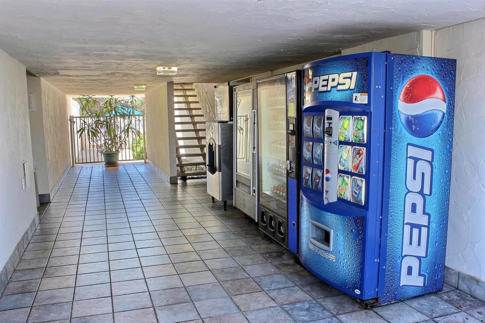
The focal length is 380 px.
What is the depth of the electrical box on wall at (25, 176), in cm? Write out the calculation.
Edge pixels: (25, 159), (25, 189)
Real span ≈ 36.0 cm
Apparent span = 189 - 159 = 30 px
Depth = focal length * real span / apparent span = 380 * 36.0 / 30 = 456.0 cm
